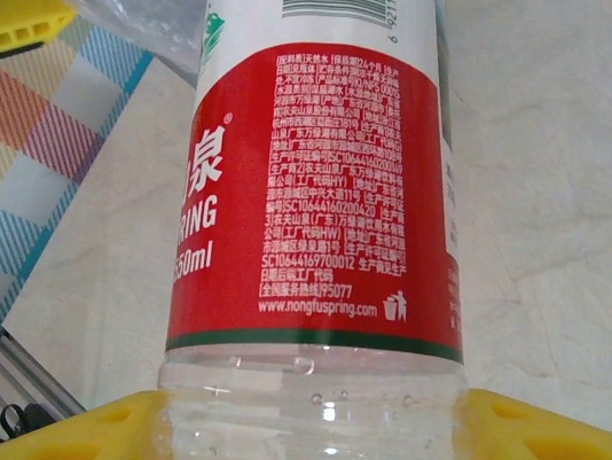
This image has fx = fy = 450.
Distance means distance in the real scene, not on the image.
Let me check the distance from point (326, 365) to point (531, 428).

36 mm

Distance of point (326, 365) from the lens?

66 mm

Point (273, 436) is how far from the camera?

66 mm

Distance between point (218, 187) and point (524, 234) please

331 mm

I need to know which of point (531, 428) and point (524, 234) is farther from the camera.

point (524, 234)

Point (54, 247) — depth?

655 mm

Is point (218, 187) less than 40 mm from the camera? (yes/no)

no

